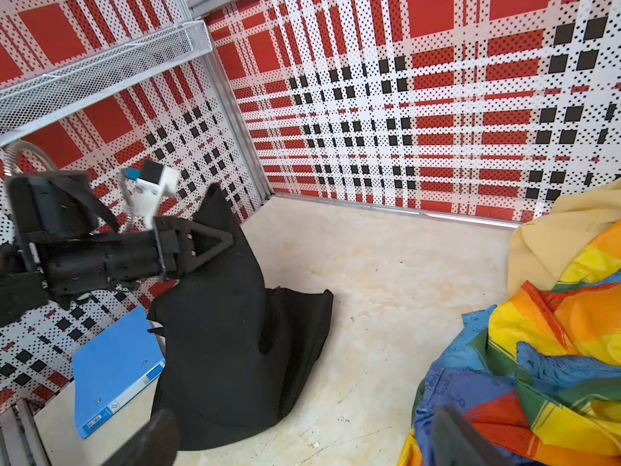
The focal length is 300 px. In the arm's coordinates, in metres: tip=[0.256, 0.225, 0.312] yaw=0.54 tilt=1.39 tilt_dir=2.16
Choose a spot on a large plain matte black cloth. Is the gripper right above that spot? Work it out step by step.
Large plain matte black cloth: at (245, 333)
Where the gripper would land: below the image
Gap right in the image ≈ -0.135 m
Gap up in the image ≈ 0.211 m
Image right, in the arm's axes = (cos(yaw), sin(yaw)) = (cos(0.54), sin(0.54)) = (0.858, 0.514)
Image up, in the arm's axes = (-sin(yaw), cos(yaw)) = (-0.514, 0.858)
Move = gap right × image right + gap up × image up = -0.135 × (0.858, 0.514) + 0.211 × (-0.514, 0.858) = (-0.224, 0.112) m
New position = tip + move = (0.256, 0.225) + (-0.224, 0.112) = (0.032, 0.337) m
Length of the move = √((-0.224)² + 0.112²) = 0.250 m
Lined up (within 0.02 m)? 0.250 ≥ 0.02, so no
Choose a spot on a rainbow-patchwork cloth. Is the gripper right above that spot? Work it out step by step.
Rainbow-patchwork cloth: at (607, 355)
Where the gripper would land: below the image
Gap right in the image ≈ 0.245 m
Gap up in the image ≈ 0.128 m
Image right, in the arm's axes = (cos(yaw), sin(yaw)) = (cos(0.54), sin(0.54)) = (0.858, 0.514)
Image up, in the arm's axes = (-sin(yaw), cos(yaw)) = (-0.514, 0.858)
Move = gap right × image right + gap up × image up = 0.245 × (0.858, 0.514) + 0.128 × (-0.514, 0.858) = (0.144, 0.236) m
New position = tip + move = (0.256, 0.225) + (0.144, 0.236) = (0.400, 0.461) m
Length of the move = √(0.144² + 0.236²) = 0.276 m
Lined up (within 0.02 m)? 0.276 ≥ 0.02, so no
